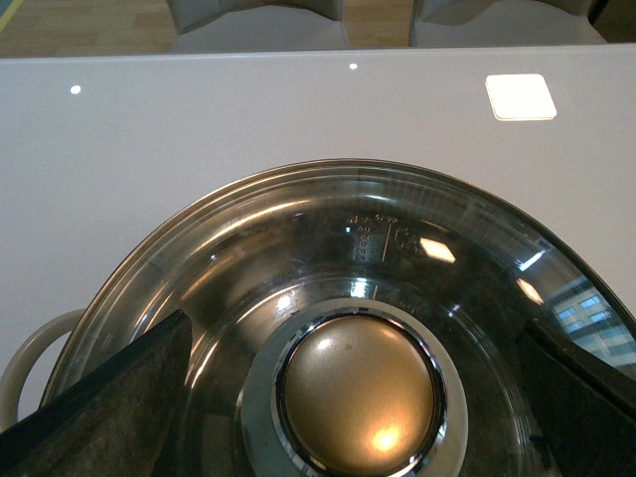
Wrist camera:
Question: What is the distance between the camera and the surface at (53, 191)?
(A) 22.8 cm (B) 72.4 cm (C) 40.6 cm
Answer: C

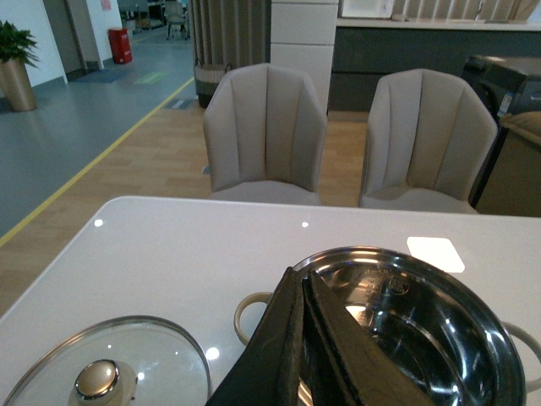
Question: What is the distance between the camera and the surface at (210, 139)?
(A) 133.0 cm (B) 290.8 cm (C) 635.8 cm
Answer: A

